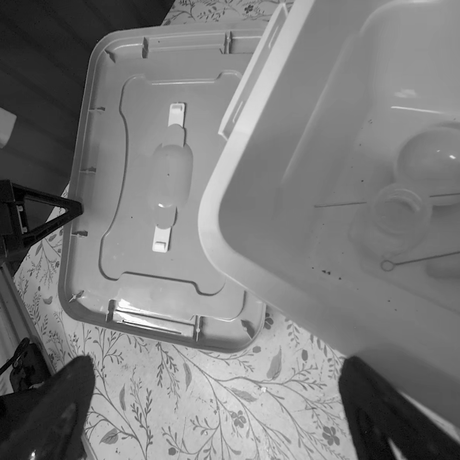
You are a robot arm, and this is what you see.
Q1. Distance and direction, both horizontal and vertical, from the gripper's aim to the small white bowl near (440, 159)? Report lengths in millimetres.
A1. right by 199 and up by 33

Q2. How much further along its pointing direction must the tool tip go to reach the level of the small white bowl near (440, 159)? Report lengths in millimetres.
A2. 162

